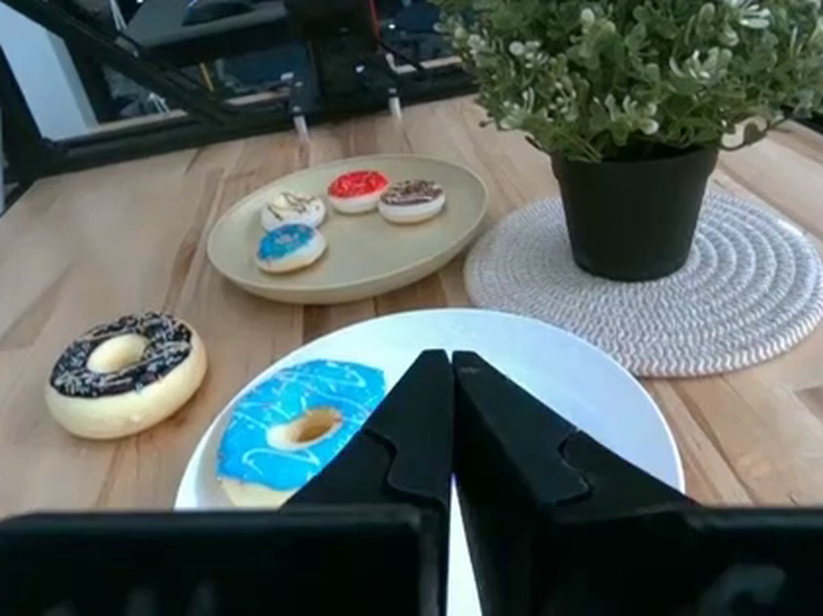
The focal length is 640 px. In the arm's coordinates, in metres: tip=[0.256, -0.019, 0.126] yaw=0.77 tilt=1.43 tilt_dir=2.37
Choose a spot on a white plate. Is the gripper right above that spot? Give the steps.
White plate: pixel (617, 414)
Spot straight below the gripper: below the image
Offset right in the image ≈ 0.060 m
Offset up in the image ≈ 0.113 m
Image right, in the arm's axes = (cos(yaw), sin(yaw)) = (cos(0.77), sin(0.77)) = (0.718, 0.696)
Image up, in the arm's axes = (-sin(yaw), cos(yaw)) = (-0.696, 0.718)
Move = offset right × image right + offset up × image up = 0.060 × (0.718, 0.696) + 0.113 × (-0.696, 0.718) = (-0.036, 0.123) m
Target = tip + move = (0.256, -0.019) + (-0.036, 0.123) = (0.220, 0.104) m
Length of the move = √((-0.036)² + 0.123²) = 0.128 m
Lined up (within 0.02 m)? 0.128 ≥ 0.02, so no
